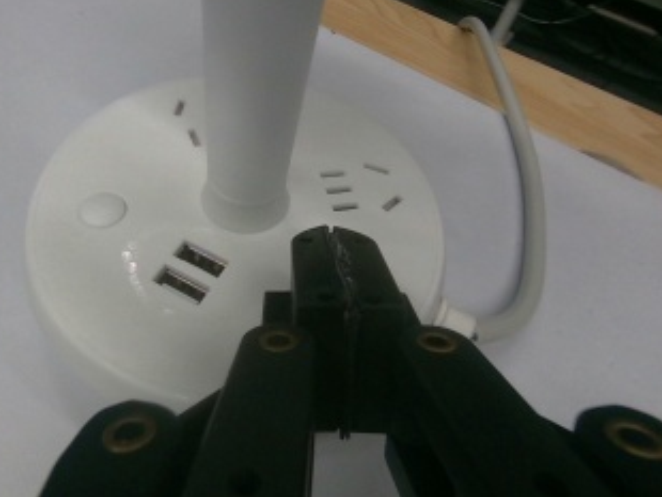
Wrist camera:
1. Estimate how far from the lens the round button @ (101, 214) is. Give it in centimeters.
12.3 cm.
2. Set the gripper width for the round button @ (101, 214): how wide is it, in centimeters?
1.1 cm.
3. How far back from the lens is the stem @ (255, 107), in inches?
3.7 in.
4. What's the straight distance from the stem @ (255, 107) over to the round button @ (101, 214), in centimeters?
5.5 cm.
